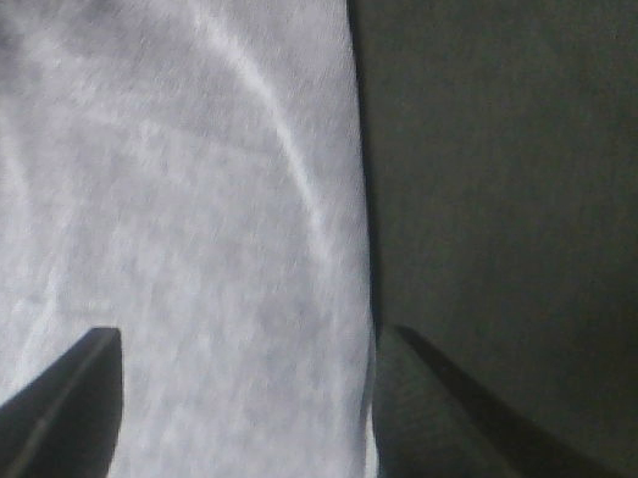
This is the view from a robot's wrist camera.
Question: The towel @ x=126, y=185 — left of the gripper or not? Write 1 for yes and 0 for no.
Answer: 1

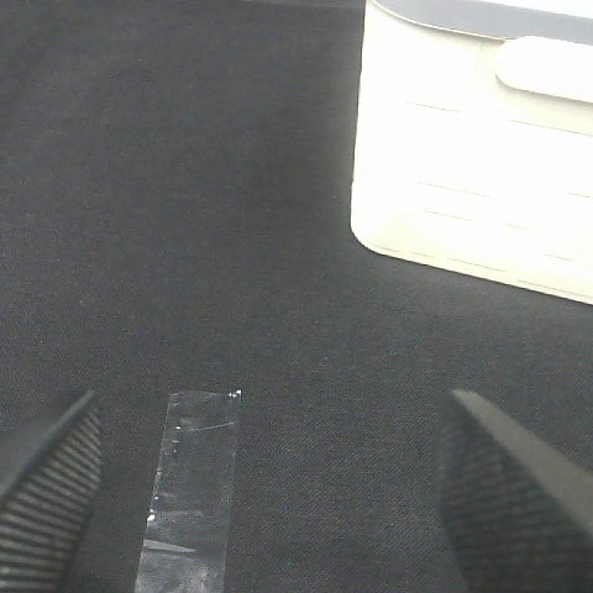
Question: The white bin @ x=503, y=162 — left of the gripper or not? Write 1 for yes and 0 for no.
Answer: 0

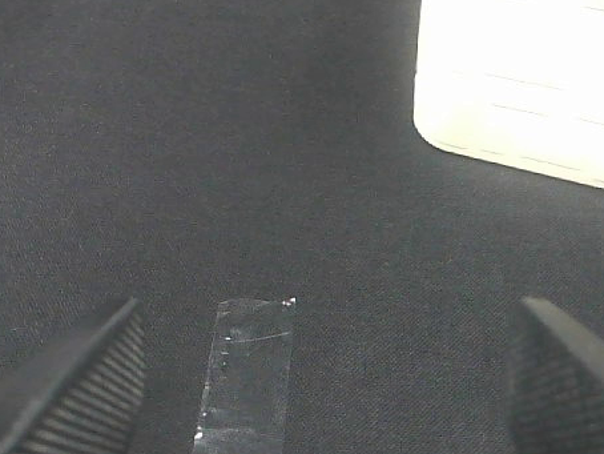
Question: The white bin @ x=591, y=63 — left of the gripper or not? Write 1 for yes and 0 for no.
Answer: 0

